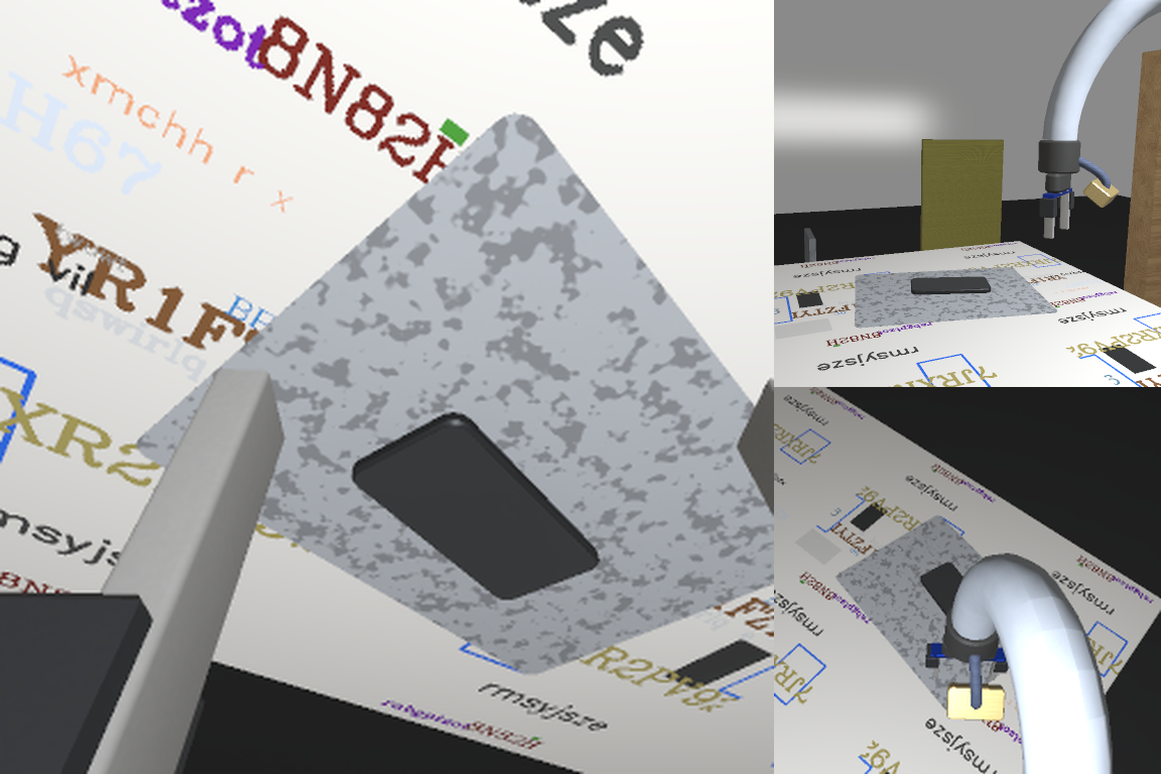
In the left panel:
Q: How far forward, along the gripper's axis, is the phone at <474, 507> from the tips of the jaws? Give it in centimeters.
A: 11.5
